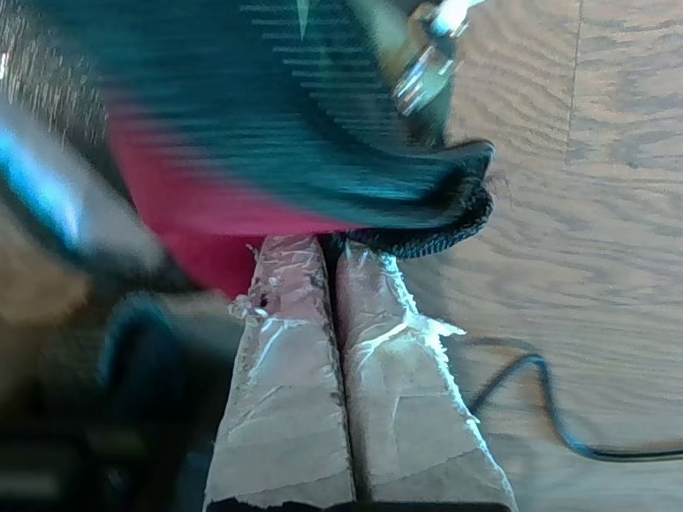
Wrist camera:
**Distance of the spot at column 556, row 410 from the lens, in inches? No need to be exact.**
22 inches

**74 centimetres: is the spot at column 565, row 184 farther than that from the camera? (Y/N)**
N

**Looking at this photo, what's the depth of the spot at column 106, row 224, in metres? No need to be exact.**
0.30 metres

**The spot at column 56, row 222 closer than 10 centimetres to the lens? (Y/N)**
N

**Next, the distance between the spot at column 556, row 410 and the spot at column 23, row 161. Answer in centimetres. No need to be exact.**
50 centimetres

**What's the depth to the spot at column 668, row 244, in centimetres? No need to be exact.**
45 centimetres

